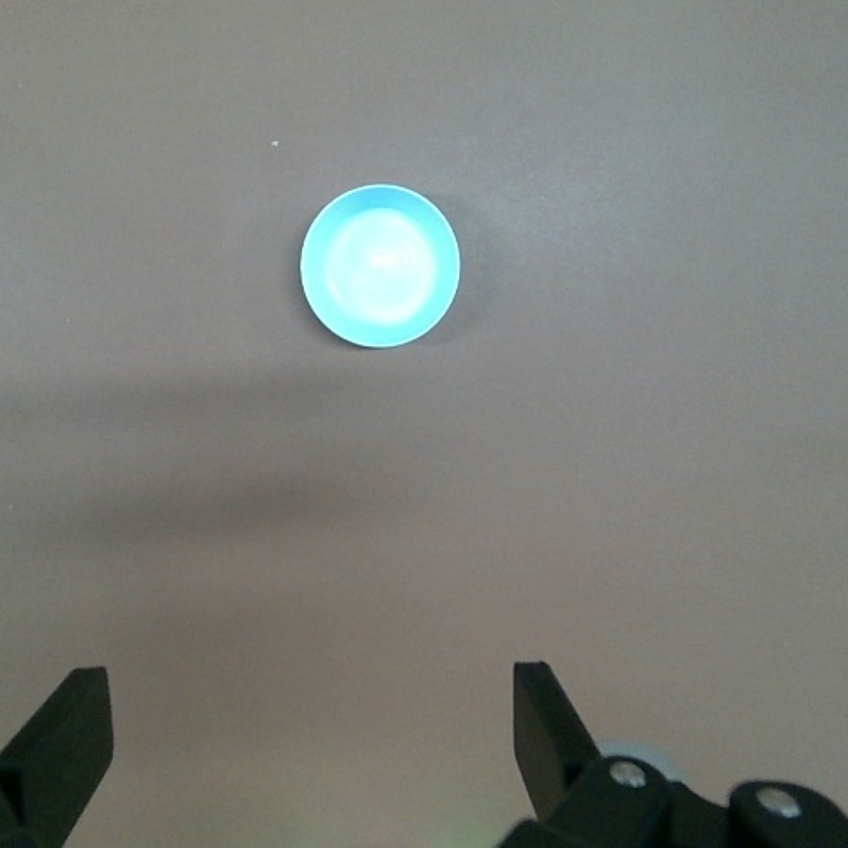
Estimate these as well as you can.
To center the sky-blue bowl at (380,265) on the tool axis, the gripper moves 3.3 cm right and 14.3 cm up.
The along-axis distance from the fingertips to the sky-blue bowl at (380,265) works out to 40.5 cm.
